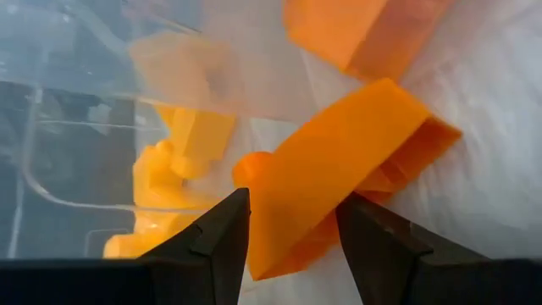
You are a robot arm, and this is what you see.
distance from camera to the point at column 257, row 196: 10.9cm
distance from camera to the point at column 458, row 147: 8.8cm
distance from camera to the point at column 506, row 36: 8.2cm
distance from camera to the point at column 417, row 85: 10.2cm
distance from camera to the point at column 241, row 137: 18.8cm
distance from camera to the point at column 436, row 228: 9.0cm
